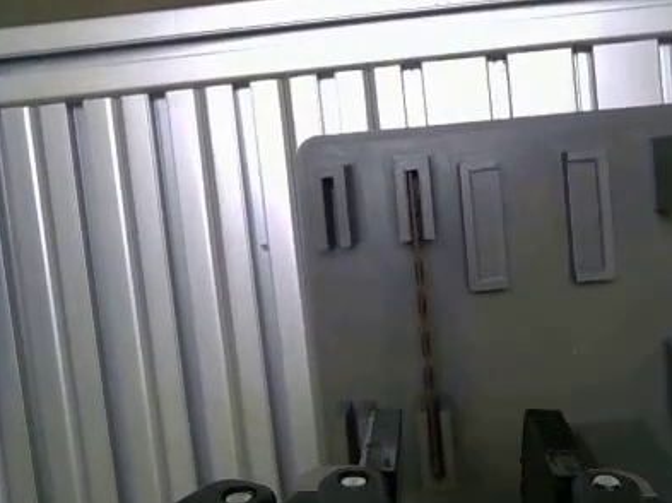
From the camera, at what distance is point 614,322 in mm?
299

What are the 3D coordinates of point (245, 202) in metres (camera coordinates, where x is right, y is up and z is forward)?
(-0.042, 0.023, 0.323)

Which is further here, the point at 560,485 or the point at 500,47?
the point at 500,47

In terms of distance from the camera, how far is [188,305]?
33.2 centimetres

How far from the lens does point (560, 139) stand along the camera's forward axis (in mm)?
293

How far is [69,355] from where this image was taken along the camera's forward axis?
0.340m

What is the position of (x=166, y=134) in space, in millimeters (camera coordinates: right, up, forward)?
(-79, 55, 326)

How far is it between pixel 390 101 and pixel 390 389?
0.436 feet

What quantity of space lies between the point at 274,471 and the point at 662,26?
27.6cm

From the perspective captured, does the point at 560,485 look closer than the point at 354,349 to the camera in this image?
Yes

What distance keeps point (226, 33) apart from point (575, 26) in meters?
0.161

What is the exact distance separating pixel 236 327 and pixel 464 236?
0.380ft

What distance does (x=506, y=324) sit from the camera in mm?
305

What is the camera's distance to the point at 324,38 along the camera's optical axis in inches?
12.23

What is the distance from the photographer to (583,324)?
0.300 m

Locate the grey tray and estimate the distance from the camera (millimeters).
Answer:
(613, 355), 300 millimeters

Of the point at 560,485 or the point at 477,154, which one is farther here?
the point at 477,154

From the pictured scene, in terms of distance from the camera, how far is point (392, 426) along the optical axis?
0.480ft
